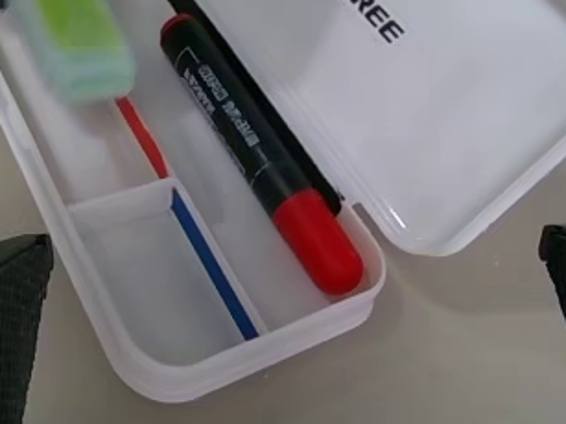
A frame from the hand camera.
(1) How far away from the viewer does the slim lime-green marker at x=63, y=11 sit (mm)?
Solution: 206 millimetres.
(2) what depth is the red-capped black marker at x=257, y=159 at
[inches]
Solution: 9.7 inches.
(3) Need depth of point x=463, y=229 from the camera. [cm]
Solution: 22.4 centimetres.
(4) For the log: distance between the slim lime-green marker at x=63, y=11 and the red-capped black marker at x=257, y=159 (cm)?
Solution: 7.9 centimetres.
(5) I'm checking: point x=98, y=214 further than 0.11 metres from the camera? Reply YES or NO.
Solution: YES.
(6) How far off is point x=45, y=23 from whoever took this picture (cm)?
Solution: 20.3 centimetres.
